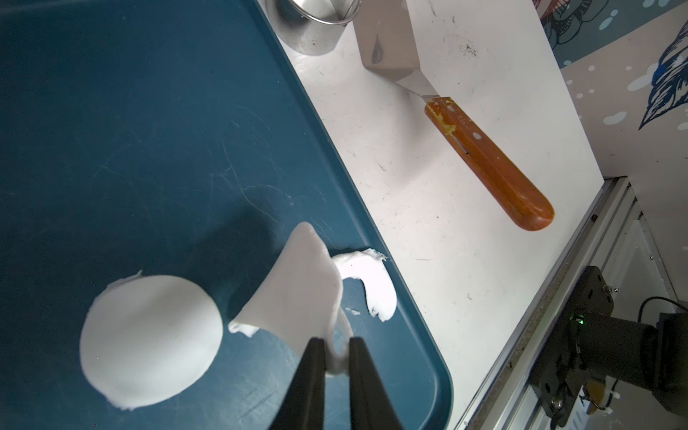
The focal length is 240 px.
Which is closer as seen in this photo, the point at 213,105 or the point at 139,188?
the point at 139,188

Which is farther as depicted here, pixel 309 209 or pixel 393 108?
pixel 393 108

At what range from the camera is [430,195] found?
240 millimetres

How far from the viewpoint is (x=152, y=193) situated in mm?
142

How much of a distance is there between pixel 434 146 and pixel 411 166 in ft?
0.124

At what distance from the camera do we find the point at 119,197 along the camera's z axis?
0.446 ft

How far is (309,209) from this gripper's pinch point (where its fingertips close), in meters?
0.102

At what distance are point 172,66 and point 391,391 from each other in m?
0.199

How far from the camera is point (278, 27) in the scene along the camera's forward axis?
0.186m

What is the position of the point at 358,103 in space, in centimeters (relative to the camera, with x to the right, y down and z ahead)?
(1.7, -8.9, 21.6)

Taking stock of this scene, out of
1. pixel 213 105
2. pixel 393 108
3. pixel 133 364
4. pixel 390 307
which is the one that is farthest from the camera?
pixel 393 108

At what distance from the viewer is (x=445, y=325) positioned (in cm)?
23.1

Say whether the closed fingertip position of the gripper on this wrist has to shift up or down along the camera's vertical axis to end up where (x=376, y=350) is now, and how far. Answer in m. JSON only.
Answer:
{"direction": "down", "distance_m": 0.054}

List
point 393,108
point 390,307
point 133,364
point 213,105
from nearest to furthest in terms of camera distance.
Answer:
point 133,364
point 213,105
point 390,307
point 393,108

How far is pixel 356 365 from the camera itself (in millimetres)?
78

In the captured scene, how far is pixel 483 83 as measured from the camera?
0.293m

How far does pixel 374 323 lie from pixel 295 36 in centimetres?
21.7

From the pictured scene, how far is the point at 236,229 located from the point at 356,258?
0.088m

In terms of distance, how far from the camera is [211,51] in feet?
0.538

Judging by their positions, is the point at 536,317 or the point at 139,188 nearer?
the point at 139,188

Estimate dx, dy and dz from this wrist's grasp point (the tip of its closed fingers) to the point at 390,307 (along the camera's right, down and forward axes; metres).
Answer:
(0.041, 0.024, 0.102)

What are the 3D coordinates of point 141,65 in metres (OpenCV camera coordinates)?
(-0.121, -0.082, 0.147)

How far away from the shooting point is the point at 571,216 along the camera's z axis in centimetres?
34.6

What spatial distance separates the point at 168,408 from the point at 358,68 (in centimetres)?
26.5

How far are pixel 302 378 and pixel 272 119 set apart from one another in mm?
156

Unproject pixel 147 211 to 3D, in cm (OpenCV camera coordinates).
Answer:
(-11.2, 0.1, 14.0)

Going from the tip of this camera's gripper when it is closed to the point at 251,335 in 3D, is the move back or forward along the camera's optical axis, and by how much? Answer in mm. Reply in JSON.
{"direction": "forward", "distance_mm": 60}
